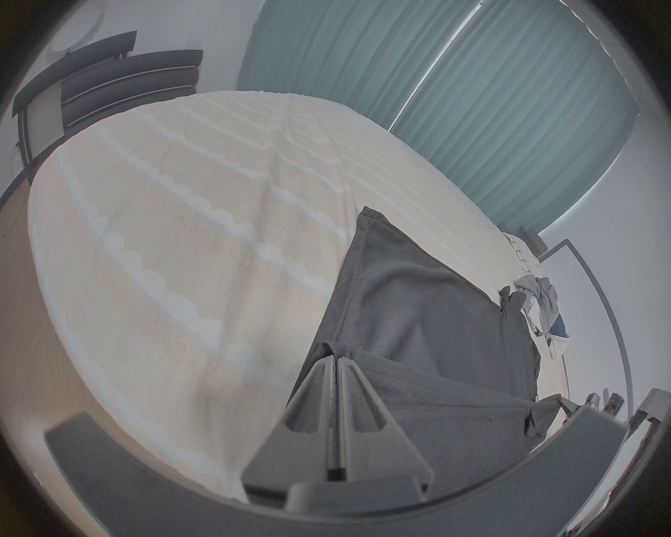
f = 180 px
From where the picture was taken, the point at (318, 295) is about 148 mm away.
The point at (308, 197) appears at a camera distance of 209 mm.
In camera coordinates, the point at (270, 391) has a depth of 96 mm.
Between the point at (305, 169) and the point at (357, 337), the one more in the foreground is the point at (357, 337).
